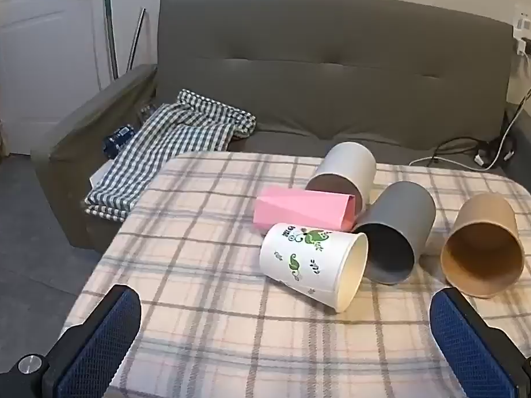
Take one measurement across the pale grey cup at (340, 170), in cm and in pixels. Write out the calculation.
Actual size ≈ 6.7 cm
Endpoints: (322, 161), (372, 187)
Apparent size = √((372 − 322)² + (187 − 161)²) = 56 px
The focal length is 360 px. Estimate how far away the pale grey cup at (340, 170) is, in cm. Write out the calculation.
Distance from the camera = focal length × actual size ÷ apparent size = 360 × 6.7 ÷ 56 = 43.1 cm
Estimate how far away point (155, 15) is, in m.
1.133
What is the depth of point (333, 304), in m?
0.283
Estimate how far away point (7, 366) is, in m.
0.650
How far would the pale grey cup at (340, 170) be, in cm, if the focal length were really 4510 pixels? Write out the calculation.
Distance from the camera = focal length × actual size ÷ apparent size = 4510 × 6.7 ÷ 56 = 539.6 cm
